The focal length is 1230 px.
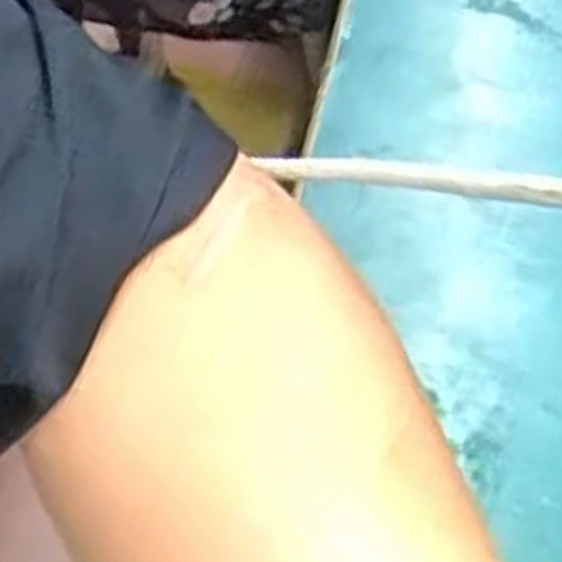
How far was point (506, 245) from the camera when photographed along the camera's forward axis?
0.402 m

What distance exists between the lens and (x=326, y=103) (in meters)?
0.444

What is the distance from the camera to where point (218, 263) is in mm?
316

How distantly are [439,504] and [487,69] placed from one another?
0.195 metres

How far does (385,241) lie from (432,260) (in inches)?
0.75

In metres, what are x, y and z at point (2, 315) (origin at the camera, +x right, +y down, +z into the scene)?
(-0.066, 0.008, 0.295)

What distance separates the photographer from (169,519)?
29.6 cm

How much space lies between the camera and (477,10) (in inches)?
18.03

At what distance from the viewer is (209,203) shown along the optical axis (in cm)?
31.8

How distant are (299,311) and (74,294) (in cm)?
5.6

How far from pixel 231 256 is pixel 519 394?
11.5cm

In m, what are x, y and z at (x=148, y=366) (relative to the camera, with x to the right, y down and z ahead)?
(-0.032, 0.020, 0.304)

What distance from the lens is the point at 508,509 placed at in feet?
1.211

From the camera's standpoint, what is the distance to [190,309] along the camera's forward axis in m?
0.310

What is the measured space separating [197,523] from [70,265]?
0.069 meters

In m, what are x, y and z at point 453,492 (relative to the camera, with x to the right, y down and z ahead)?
(0.043, 0.052, 0.310)

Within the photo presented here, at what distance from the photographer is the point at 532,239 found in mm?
400
